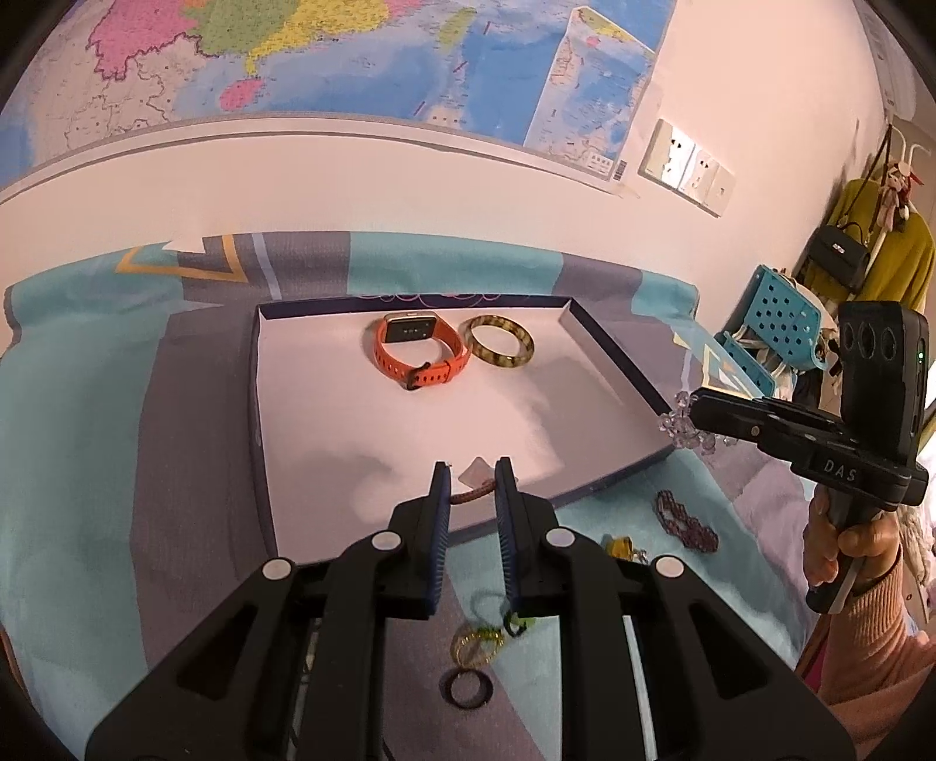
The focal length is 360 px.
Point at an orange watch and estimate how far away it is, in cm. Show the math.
Pixel: (404, 326)
Endpoints: (381, 320), (453, 377)
Span in the image = sqrt((453 - 381)^2 + (377 - 320)^2) = 92 px
Physical span ≈ 6.8 cm
Depth = focal length * physical span / span in the image = 360 * 6.8 / 92 = 26.6 cm
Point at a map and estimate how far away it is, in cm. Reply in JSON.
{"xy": [550, 78], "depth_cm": 26.1}
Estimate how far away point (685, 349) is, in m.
0.436
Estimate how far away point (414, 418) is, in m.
0.229
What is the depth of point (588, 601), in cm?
5.8
